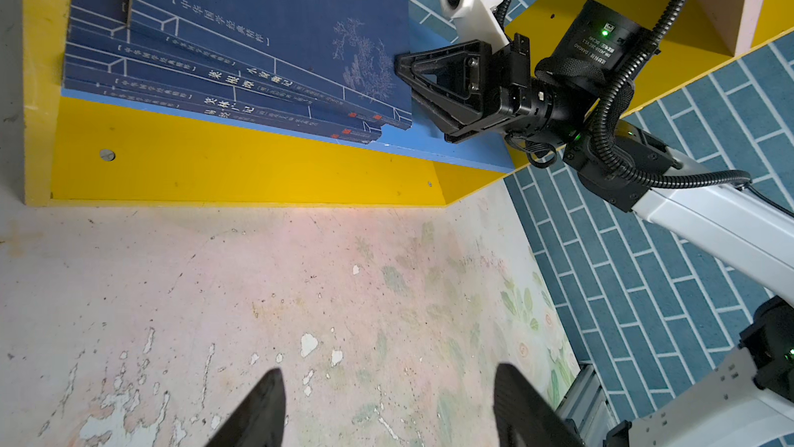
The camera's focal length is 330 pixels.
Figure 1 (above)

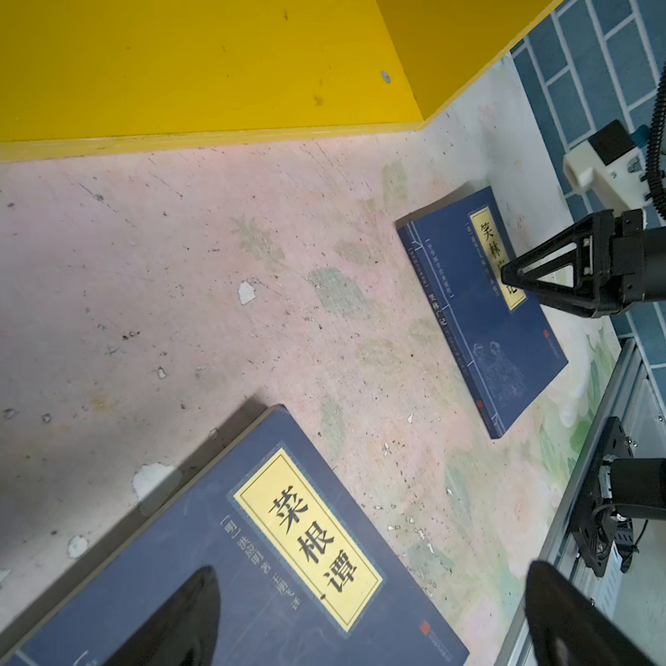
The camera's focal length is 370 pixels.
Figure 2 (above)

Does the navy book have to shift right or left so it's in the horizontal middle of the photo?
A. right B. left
B
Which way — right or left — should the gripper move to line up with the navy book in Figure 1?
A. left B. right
A
